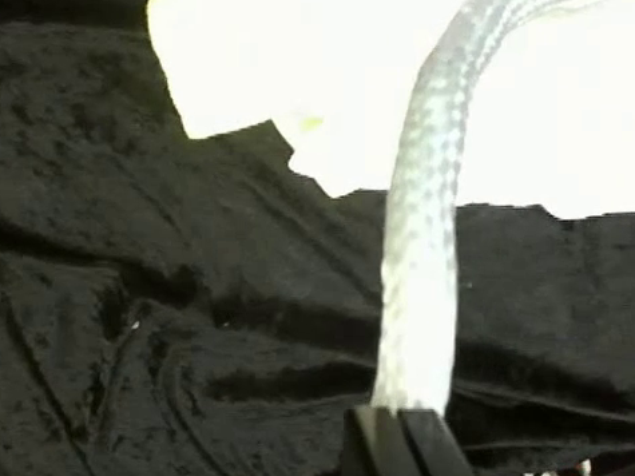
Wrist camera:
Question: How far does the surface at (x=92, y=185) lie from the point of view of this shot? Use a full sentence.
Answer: The distance from the camera to the surface at (x=92, y=185) is 56.8 centimeters.

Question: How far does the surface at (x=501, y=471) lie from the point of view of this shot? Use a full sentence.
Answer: The distance from the camera to the surface at (x=501, y=471) is 59.4 centimeters.

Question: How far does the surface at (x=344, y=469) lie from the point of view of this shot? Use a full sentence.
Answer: The distance from the camera to the surface at (x=344, y=469) is 15.5 centimeters.

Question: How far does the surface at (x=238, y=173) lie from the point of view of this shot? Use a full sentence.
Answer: The distance from the camera to the surface at (x=238, y=173) is 55.3 centimeters.

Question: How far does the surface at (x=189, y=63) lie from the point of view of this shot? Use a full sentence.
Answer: The distance from the camera to the surface at (x=189, y=63) is 45.0 centimeters.

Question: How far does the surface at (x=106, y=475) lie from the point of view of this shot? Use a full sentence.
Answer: The distance from the camera to the surface at (x=106, y=475) is 69.0 centimeters.

